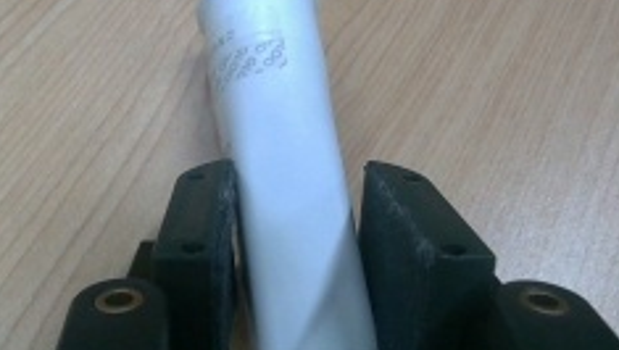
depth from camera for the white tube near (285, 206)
The depth is 88 millimeters.
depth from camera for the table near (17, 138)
The depth is 121 millimeters.
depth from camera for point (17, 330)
The depth is 102 millimeters.
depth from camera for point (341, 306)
The depth is 85 millimeters.
